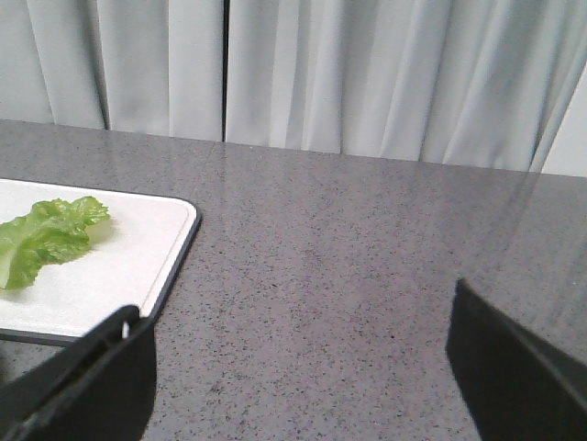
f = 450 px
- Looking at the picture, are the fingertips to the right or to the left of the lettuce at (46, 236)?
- Right
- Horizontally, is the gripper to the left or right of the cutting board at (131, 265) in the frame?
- Right
